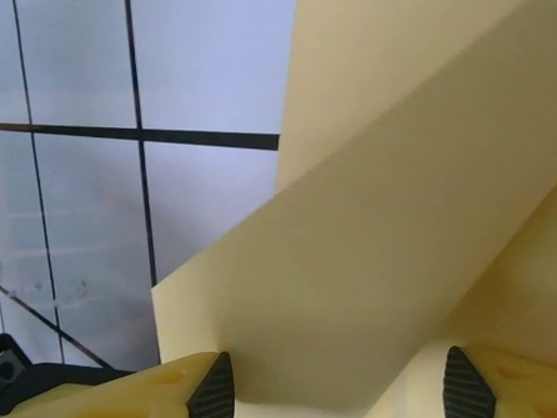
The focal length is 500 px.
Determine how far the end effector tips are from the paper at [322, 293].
Close to 1.7 cm.
